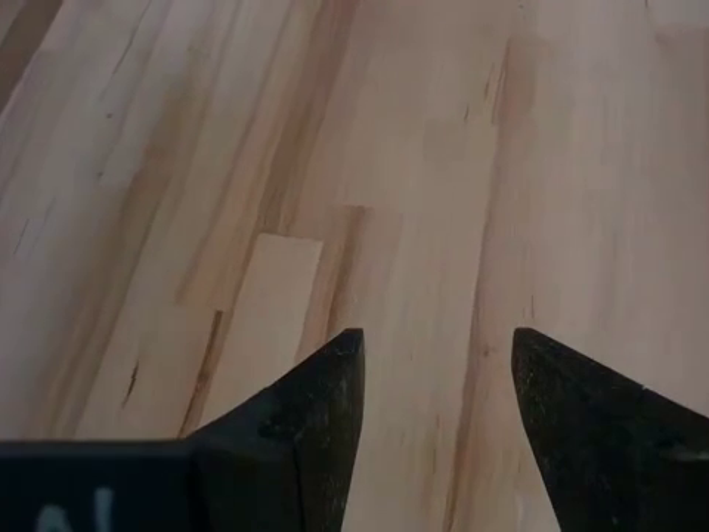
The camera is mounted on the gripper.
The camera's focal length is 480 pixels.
The actual distance between point (x=507, y=229) and point (x=635, y=333) is close to 87 mm.
From the look of it, point (x=381, y=277) is 269 mm from the camera.
Measured from the camera, point (x=635, y=333) is 234 mm away.
The distance from point (x=381, y=277) to point (x=228, y=271) is 90 mm.
The scene depth at point (x=211, y=247) is 294 mm.
Point (x=166, y=179) lies at a distance from point (x=211, y=247) of about 60 mm.
